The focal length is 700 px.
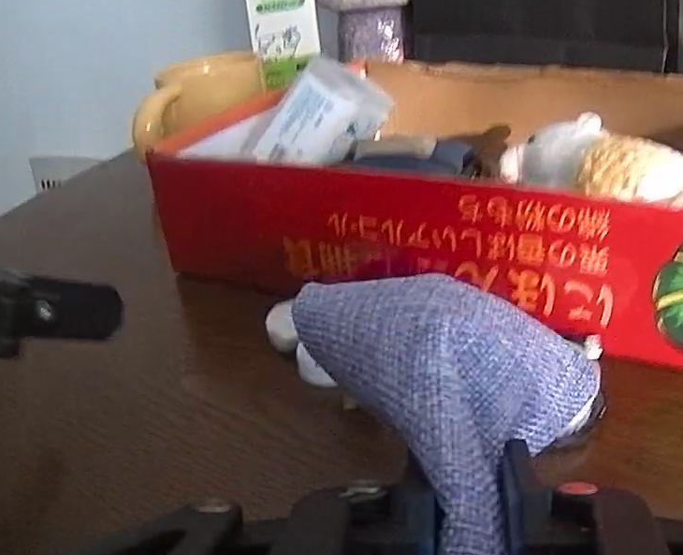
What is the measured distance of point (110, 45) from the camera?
1092 mm

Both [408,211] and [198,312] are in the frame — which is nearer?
[408,211]

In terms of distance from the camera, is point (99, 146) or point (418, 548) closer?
point (418, 548)

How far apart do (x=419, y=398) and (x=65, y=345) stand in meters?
0.259

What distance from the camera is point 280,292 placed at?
0.346m

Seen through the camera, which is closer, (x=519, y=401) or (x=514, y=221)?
(x=519, y=401)

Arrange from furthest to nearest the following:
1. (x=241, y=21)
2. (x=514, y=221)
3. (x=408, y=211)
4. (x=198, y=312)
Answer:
(x=241, y=21) > (x=198, y=312) > (x=408, y=211) > (x=514, y=221)

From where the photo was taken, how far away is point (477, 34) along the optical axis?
0.644 meters

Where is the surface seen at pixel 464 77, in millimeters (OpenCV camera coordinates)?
(84, -143, 476)

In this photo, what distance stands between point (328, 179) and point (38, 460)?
0.168 m

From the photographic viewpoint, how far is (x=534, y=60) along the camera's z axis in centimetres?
62.2

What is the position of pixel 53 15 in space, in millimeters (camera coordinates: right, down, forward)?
(-548, -474, 1145)

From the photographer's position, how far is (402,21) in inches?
27.72

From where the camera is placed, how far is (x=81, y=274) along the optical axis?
0.409 metres

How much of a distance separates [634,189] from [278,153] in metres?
0.190

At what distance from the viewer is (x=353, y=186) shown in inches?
11.30

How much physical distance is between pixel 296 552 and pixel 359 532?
19 millimetres

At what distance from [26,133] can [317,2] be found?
88.9 cm

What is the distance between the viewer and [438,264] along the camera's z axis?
28.4 centimetres

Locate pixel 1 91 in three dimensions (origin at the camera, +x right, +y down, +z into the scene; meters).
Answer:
(-0.747, -0.394, 1.338)

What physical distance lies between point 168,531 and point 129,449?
0.612 feet

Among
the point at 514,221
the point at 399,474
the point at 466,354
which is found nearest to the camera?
the point at 466,354

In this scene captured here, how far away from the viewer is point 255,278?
0.350m
